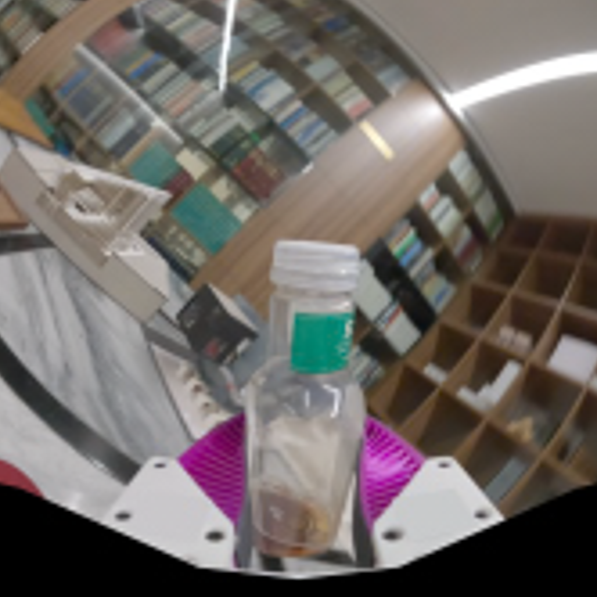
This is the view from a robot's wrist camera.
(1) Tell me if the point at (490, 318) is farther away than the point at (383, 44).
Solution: Yes
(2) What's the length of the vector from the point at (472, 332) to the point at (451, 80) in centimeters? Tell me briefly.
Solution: Straight line: 223 centimeters.
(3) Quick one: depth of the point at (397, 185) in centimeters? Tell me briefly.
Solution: Maybe 228 centimeters.
